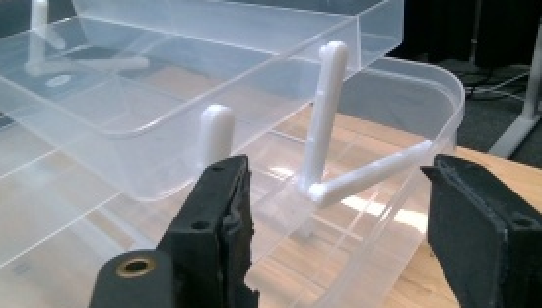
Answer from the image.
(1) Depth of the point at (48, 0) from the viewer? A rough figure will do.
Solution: I'd estimate 35 cm.
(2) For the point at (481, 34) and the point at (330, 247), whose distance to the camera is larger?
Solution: It would be the point at (481, 34).
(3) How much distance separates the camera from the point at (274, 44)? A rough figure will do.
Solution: About 24 cm from the camera.
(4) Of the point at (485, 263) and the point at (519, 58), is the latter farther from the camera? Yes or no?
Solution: Yes.
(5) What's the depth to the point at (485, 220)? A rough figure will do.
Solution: Depth: 7 cm.
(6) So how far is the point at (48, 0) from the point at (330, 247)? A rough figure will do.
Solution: Somewhere around 29 cm.
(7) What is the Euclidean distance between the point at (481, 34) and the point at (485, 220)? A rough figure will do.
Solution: approx 209 cm
